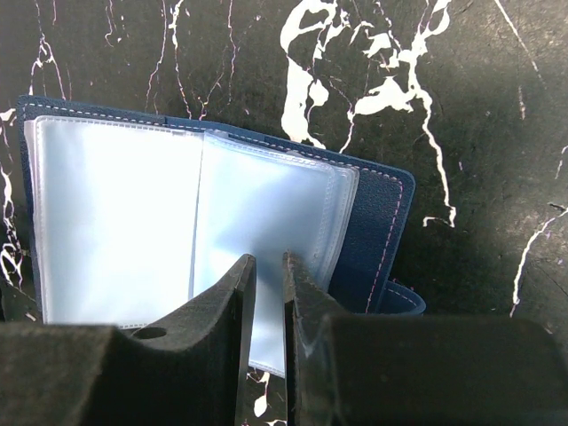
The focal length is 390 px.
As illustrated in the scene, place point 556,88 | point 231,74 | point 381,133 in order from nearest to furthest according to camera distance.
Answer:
point 556,88, point 381,133, point 231,74

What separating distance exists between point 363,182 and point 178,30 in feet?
0.323

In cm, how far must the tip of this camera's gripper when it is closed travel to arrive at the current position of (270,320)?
2.7

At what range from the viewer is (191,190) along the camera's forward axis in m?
0.153

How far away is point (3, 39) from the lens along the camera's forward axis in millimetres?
214

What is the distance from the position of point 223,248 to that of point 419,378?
131mm

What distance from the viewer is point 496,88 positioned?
11.1 cm

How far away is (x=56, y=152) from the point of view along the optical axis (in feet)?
0.462

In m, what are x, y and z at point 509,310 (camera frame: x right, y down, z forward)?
(0.074, 0.032, 0.124)

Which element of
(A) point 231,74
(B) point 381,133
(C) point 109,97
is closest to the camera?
(B) point 381,133

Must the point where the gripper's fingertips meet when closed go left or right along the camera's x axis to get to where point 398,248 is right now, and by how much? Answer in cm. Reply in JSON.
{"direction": "right", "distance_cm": 4.8}

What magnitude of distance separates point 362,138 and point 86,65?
0.143m

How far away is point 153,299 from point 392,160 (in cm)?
11.8

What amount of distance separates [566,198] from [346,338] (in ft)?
0.359

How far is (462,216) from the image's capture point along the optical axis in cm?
12.4

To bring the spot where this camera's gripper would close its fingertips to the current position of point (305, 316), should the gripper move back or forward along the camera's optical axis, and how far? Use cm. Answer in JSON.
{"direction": "back", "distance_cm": 6.7}

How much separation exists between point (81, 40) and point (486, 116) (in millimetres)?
182

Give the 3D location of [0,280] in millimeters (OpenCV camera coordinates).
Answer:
(-219, 52, 295)

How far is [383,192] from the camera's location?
131 millimetres

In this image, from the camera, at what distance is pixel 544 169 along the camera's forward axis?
0.361ft

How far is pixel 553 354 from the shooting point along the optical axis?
1.25 inches

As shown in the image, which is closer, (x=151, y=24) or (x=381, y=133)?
(x=381, y=133)

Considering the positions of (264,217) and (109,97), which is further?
(109,97)

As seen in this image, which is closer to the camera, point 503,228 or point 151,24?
point 503,228

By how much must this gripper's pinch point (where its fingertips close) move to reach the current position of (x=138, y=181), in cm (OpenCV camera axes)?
(-5.0, -3.1, 0.2)

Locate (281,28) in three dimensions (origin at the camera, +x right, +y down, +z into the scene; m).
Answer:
(-0.001, -0.065, 0.137)

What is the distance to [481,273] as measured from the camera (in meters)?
0.126
